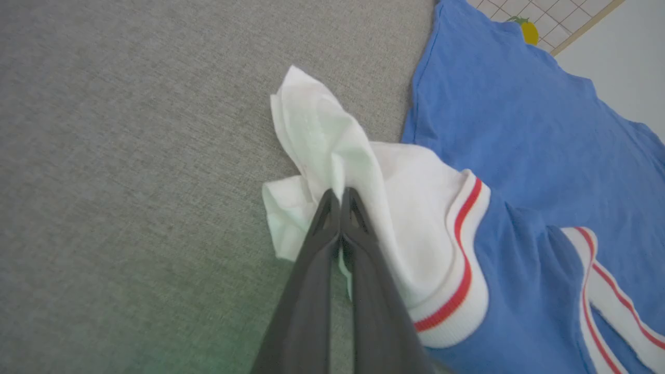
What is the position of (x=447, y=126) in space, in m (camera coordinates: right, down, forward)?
(0.072, -0.032, 0.157)

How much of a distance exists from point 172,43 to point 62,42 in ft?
0.161

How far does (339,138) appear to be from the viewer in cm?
10.3

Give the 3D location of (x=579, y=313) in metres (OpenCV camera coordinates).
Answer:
(0.125, 0.069, 0.120)

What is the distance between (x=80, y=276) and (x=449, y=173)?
0.159 metres

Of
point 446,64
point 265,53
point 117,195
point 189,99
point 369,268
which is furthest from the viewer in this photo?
point 446,64

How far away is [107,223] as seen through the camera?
0.092 metres

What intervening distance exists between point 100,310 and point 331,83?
0.144 meters

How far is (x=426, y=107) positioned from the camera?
0.500 feet

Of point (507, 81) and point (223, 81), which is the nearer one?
point (223, 81)

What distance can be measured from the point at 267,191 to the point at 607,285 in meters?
0.201

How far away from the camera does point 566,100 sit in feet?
0.751

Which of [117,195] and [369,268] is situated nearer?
[369,268]

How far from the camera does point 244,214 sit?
107mm

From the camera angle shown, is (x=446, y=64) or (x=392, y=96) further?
(x=446, y=64)

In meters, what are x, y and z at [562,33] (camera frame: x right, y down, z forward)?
(0.613, -0.381, 0.638)

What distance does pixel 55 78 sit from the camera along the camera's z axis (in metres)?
0.106

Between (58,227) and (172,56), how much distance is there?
0.090 metres

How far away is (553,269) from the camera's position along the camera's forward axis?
0.124 meters

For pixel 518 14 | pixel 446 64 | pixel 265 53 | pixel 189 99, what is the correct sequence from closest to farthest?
pixel 189 99
pixel 265 53
pixel 446 64
pixel 518 14

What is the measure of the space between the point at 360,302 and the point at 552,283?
4.87 inches

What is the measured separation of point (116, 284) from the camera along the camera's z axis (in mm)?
87

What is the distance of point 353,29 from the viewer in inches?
6.93
